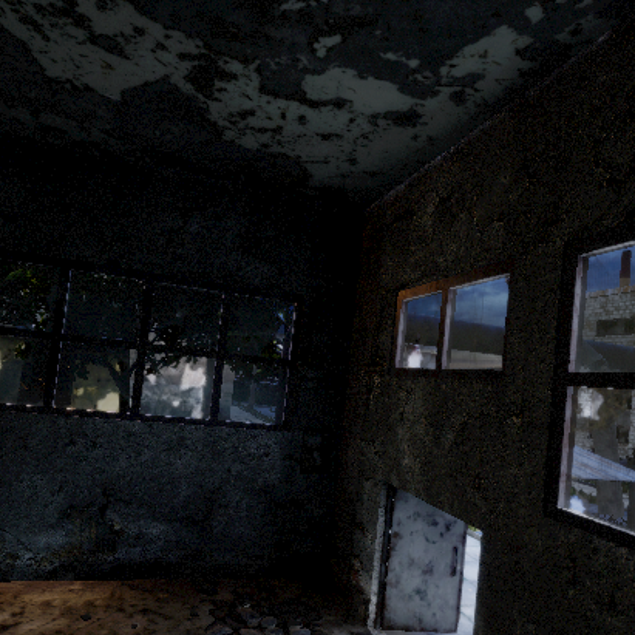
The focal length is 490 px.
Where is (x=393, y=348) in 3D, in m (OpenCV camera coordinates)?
(1.16, 0.52, 7.74)

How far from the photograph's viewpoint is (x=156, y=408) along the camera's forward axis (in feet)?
96.4

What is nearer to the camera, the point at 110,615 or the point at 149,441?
the point at 110,615

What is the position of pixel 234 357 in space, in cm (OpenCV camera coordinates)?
(-149, 75, 865)

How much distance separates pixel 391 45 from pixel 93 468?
23.7 feet

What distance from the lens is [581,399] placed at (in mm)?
32963

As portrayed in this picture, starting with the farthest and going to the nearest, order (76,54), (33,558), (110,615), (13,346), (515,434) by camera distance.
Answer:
(13,346) > (33,558) > (110,615) > (76,54) > (515,434)

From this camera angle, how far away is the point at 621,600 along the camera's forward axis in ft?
11.6

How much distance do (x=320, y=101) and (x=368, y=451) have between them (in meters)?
5.16

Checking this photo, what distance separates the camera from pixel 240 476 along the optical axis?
8439mm

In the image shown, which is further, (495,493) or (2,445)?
(2,445)

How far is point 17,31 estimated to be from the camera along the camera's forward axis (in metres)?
5.37

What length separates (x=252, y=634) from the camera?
6308 mm

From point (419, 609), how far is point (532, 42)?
24.0 feet

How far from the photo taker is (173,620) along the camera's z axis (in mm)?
6629

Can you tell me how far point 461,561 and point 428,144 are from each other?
6098mm

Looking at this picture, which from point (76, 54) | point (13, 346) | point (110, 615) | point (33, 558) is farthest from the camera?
point (13, 346)

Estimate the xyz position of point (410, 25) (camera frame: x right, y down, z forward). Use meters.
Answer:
(0.83, -2.64, 4.78)

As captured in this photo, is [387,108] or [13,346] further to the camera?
[13,346]

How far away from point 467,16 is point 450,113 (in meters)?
1.57

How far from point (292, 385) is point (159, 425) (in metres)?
2.41

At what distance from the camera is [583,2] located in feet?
14.2

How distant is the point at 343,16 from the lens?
186 inches
